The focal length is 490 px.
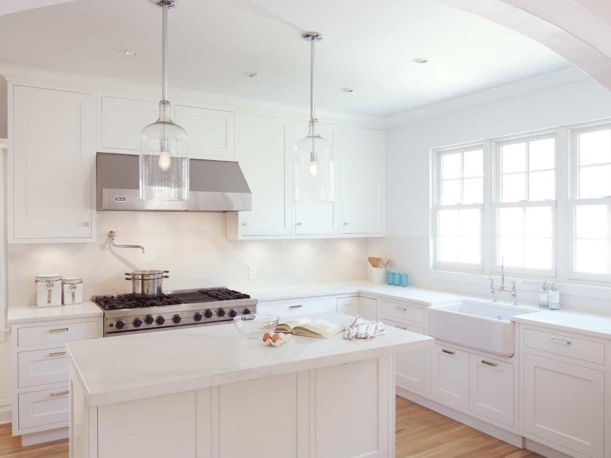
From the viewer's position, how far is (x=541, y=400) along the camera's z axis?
3.33m

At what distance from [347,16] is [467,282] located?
2.74m

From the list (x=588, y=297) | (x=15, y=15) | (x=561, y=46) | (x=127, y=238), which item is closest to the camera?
(x=561, y=46)

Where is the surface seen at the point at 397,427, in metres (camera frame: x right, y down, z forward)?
(0.72, 1.56, 3.84)

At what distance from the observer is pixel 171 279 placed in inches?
177

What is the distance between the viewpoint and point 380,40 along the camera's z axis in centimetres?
307

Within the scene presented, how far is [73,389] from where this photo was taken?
7.86ft

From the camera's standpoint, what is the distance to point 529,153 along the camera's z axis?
4129mm

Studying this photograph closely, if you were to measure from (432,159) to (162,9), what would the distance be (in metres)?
3.12

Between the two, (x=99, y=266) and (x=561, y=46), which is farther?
(x=99, y=266)

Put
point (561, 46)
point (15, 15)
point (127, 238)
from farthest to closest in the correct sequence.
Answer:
point (127, 238) > point (15, 15) > point (561, 46)

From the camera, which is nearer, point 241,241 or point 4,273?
point 4,273

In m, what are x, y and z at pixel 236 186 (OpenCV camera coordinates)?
(-0.60, -0.37, 4.29)

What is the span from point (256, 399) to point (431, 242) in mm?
3004

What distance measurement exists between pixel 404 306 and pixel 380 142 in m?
1.95

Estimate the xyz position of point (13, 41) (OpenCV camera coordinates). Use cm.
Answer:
(-184, -118, 308)

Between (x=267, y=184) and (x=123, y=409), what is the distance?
285 centimetres

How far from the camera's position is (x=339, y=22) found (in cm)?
279

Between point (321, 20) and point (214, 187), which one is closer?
point (321, 20)

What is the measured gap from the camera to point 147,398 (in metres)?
2.13

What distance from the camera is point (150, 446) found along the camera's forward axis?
214 cm

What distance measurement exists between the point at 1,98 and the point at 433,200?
13.0ft

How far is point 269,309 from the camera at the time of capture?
4421 mm
